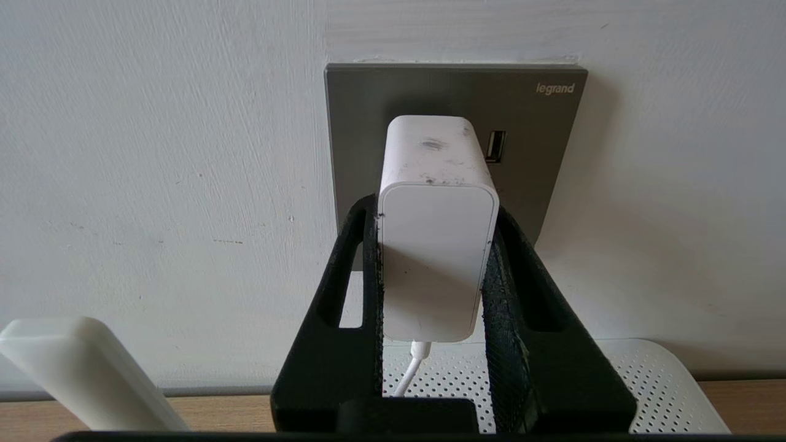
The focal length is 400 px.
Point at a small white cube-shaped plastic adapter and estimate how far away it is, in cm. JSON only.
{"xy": [436, 245], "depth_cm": 10.3}
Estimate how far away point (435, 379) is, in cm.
20.7
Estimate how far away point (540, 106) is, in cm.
13.5
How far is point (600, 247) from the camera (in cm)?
18.5
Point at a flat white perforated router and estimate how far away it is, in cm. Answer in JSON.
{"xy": [644, 380], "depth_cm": 20.1}
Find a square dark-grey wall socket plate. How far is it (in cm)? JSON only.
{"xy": [540, 148], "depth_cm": 14.4}
